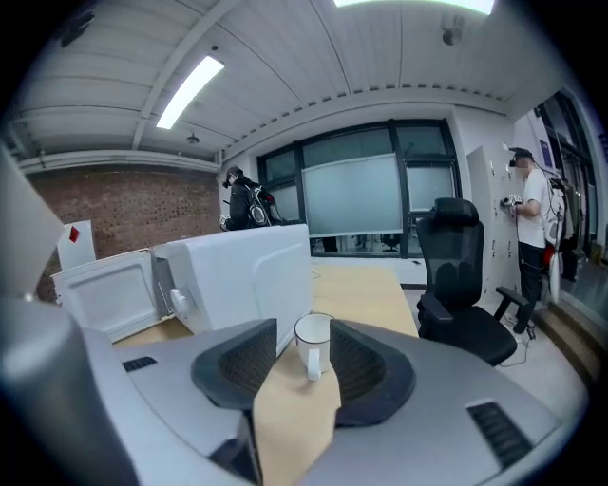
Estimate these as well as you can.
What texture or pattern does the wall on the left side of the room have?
Brick pattern
Would you say pixel (326,278) or pixel (368,229) is farther from the camera?
pixel (368,229)
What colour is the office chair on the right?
The office chair is black.
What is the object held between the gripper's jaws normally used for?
Holding drinks
Judging from the image, how far is pixel (412,202) from the spot located at (380,285) in m? Leave out the unit.
2.14
Please tell me the depth of pixel (400,159) as seen from the camera. Measure in m. Leave out the unit.
1.78
checking depth order, the spot located at (380,285) or pixel (406,155) nearer the camera?
spot located at (380,285)
